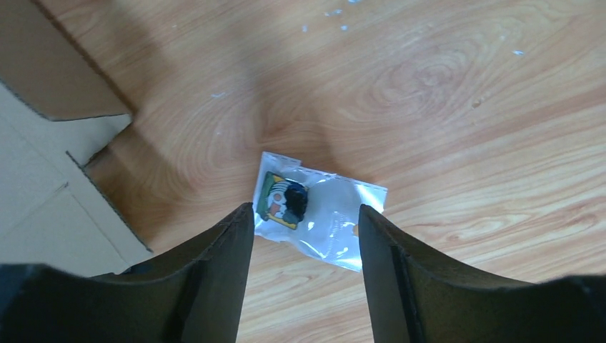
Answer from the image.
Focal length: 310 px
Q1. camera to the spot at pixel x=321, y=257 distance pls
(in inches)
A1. 6.7 inches

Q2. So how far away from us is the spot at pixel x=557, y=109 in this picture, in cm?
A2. 15.1 centimetres

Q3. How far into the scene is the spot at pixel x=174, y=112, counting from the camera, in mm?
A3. 156 millimetres

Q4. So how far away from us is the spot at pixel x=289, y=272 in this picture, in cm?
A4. 18.8 centimetres

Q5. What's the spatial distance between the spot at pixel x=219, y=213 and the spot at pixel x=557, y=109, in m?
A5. 0.183 metres

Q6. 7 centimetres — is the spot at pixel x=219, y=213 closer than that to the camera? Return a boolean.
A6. false

